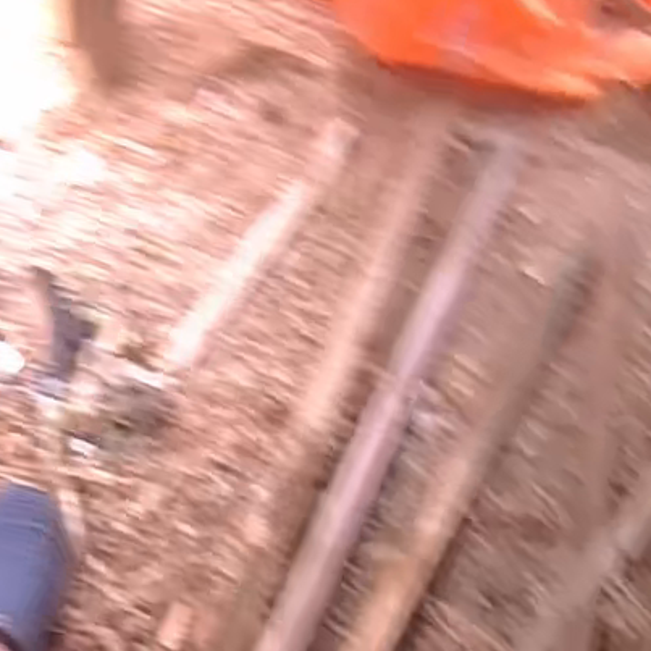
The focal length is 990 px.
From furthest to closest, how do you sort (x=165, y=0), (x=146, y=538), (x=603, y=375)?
(x=165, y=0)
(x=603, y=375)
(x=146, y=538)

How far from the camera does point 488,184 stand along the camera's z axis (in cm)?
109.7

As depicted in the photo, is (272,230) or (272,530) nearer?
(272,530)

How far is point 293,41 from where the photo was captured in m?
1.177

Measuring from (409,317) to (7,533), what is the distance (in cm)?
42.0

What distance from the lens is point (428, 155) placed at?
1.093 meters

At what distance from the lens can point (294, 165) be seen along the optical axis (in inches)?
42.08

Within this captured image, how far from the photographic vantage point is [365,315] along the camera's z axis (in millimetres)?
952

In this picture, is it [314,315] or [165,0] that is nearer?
[314,315]

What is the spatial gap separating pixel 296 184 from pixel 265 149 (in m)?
0.063

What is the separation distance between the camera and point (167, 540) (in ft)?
2.624

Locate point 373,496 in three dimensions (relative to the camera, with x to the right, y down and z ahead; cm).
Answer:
(4.0, 14.3, 82.8)

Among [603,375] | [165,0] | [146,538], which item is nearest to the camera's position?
[146,538]

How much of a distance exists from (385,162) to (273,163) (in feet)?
0.414

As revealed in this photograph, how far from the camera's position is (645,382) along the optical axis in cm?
93.5

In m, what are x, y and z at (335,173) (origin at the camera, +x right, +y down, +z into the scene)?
(0.008, -0.160, 1.069)

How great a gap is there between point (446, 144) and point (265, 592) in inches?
21.96

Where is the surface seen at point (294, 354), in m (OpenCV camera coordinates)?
(-0.030, 0.028, 0.936)

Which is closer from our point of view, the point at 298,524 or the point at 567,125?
the point at 298,524

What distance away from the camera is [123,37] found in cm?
112.8

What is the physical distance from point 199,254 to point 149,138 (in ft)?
0.573

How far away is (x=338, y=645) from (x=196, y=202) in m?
0.497

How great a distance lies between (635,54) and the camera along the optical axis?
1.216m
